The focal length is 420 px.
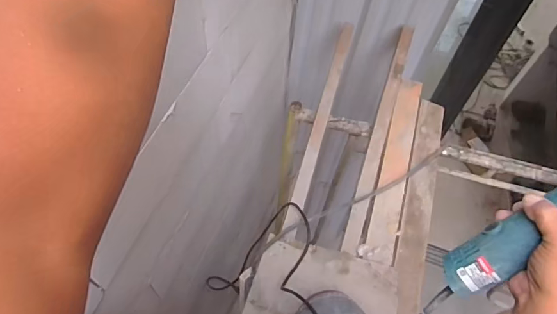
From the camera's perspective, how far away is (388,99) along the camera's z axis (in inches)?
47.42

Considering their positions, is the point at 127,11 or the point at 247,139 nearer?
the point at 127,11

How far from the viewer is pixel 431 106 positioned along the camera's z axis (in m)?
1.235

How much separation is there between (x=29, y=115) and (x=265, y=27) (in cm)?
113.2

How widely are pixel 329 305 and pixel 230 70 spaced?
2.096ft

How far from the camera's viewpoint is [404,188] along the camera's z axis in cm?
107.6

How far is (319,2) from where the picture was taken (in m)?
1.455

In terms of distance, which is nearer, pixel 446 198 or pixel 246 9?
pixel 246 9

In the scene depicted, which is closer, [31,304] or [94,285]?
[31,304]

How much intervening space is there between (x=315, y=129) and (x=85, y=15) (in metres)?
0.996

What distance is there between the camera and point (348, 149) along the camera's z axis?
137.6 cm

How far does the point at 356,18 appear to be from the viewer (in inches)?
56.75

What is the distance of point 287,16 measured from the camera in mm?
1437

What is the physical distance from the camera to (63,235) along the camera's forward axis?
7.58 inches

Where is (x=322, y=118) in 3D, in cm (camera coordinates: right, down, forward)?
(12.4, -10.8, 117.6)

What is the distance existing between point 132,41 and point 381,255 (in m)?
0.893

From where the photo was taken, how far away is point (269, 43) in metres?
1.340

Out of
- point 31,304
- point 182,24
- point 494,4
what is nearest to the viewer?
point 31,304

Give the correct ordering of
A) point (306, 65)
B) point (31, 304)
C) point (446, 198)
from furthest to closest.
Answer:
point (446, 198)
point (306, 65)
point (31, 304)

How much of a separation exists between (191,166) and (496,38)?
1.116 meters

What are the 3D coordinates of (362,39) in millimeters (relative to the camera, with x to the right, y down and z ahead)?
(299, -421, 1488)

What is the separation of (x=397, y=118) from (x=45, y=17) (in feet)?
3.560

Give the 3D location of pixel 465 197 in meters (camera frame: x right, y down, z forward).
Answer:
(1.084, 0.232, 2.405)
